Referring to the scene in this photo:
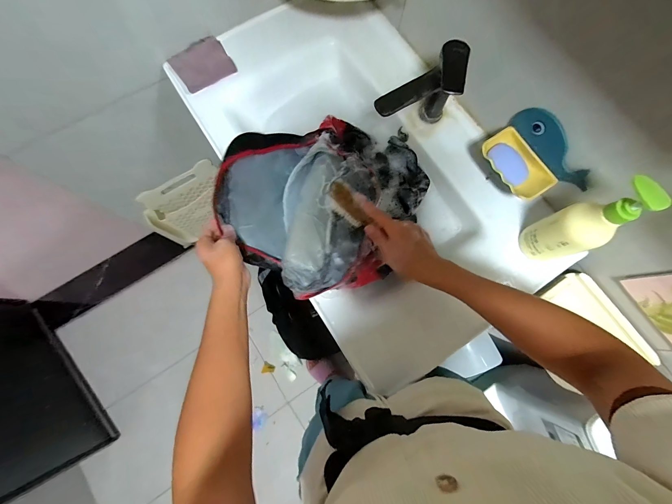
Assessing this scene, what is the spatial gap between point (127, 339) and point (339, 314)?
1.28 metres

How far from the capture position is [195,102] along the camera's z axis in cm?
59.4

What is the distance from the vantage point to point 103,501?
3.534 ft

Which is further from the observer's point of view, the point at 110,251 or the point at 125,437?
the point at 110,251

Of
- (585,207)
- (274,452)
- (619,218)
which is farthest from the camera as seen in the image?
(274,452)

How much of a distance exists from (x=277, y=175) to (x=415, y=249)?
0.30 metres

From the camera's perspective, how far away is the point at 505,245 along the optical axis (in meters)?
0.55

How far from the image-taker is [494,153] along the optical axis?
20.20 inches

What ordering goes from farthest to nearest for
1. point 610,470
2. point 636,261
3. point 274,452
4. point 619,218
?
1. point 274,452
2. point 636,261
3. point 619,218
4. point 610,470

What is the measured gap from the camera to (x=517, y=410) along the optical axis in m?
0.82

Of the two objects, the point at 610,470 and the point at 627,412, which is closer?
the point at 610,470

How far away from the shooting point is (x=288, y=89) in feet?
2.13

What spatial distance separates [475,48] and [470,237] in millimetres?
338

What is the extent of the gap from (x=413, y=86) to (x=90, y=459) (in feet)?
5.37

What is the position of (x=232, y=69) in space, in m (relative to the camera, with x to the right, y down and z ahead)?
(-0.222, -0.393, 0.622)

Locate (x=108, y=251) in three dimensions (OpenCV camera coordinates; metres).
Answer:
(-1.035, -0.001, 1.320)

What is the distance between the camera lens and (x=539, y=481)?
0.19 metres

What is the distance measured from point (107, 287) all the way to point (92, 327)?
0.597ft

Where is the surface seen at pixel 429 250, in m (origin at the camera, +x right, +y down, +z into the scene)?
(0.132, -0.003, 0.411)

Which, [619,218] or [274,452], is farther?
[274,452]

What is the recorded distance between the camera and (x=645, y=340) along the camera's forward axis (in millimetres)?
530

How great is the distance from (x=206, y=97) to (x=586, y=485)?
75.8 cm

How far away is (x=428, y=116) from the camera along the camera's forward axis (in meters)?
0.59
